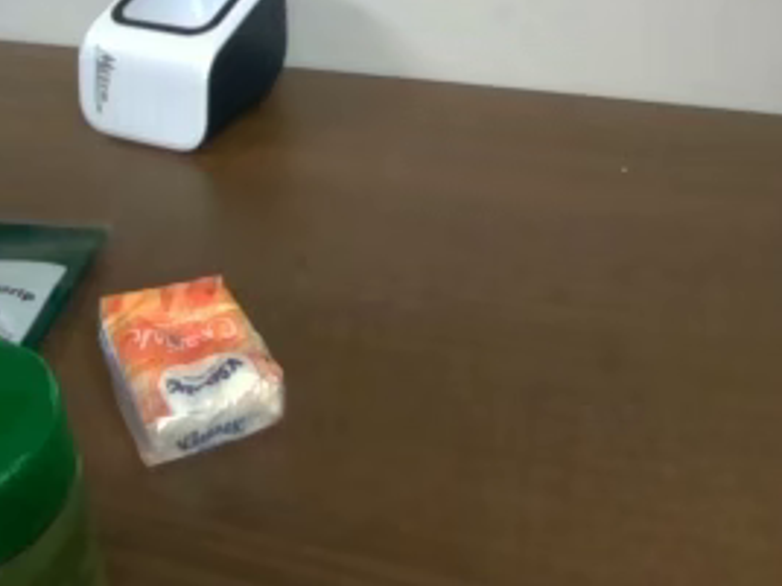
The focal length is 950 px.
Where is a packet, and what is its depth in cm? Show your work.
Location: (196, 371)
Endpoints: (113, 386), (261, 341)
Apparent size = sqrt((261 - 113)^2 + (386 - 341)^2) = 155 px
Actual size ≈ 5.5 cm
Distance = focal length * actual size / apparent size = 950 * 5.5 / 155 = 33.7 cm
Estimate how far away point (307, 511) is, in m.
0.32
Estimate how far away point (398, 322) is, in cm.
40.9
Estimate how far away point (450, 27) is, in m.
0.62
